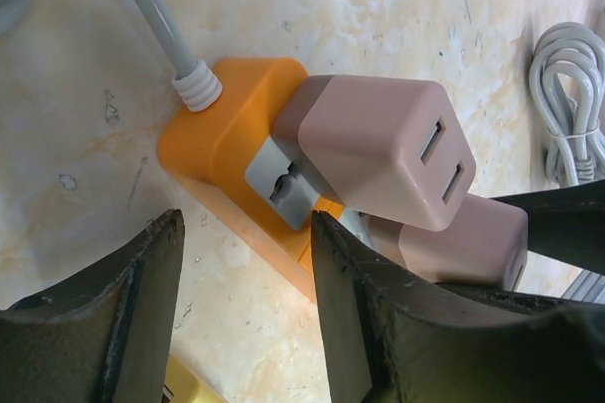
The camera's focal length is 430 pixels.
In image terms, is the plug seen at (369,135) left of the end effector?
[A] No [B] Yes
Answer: A
